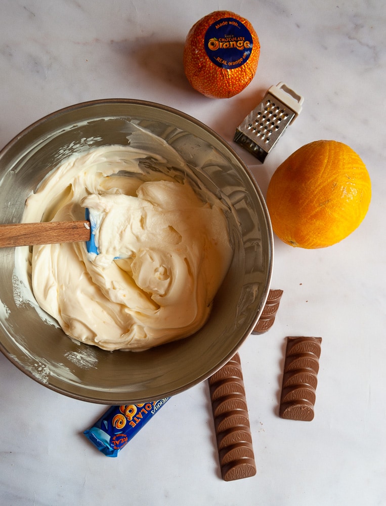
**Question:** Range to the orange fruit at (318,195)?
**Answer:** 0.417 metres

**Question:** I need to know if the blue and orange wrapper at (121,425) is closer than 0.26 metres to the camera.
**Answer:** No

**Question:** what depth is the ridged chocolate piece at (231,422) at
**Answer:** 0.460 metres

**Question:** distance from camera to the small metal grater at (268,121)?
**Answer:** 0.457 metres

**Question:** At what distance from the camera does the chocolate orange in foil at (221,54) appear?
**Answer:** 0.435 metres

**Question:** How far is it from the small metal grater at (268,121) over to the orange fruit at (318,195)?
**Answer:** 0.079 metres

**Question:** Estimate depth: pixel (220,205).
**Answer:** 0.449 metres

